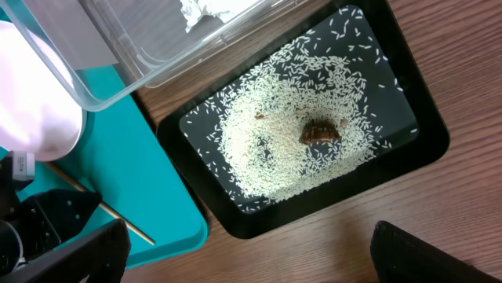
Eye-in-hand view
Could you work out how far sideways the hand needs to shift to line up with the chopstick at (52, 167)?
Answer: 303 mm left
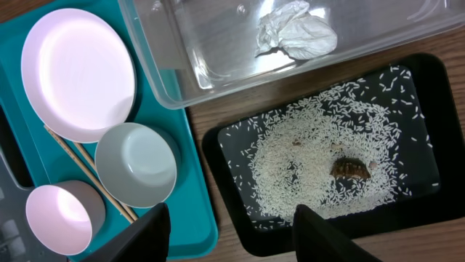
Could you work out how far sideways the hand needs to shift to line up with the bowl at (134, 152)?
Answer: 147 mm left
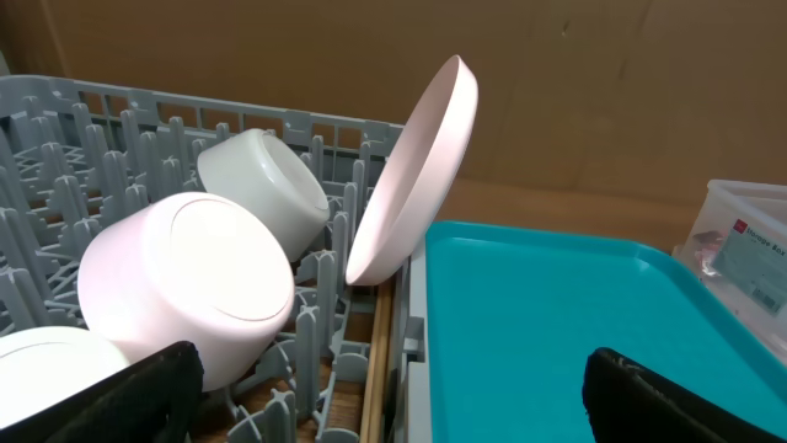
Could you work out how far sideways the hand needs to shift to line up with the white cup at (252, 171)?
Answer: 102 mm left
